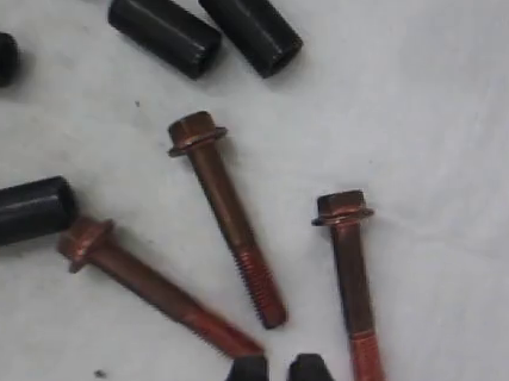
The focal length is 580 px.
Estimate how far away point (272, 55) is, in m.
0.185
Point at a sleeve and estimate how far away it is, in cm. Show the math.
Location: (11, 211)
Edge pixels: (5, 189), (18, 242)
Span in pixels = √((18 - 5)² + (242 - 189)²) = 55 px
Actual span ≈ 1.7 cm
Distance = focal length × actual span / span in pixels = 580 × 1.7 / 55 = 17.9 cm
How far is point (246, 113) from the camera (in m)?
0.196
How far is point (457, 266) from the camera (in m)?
0.195
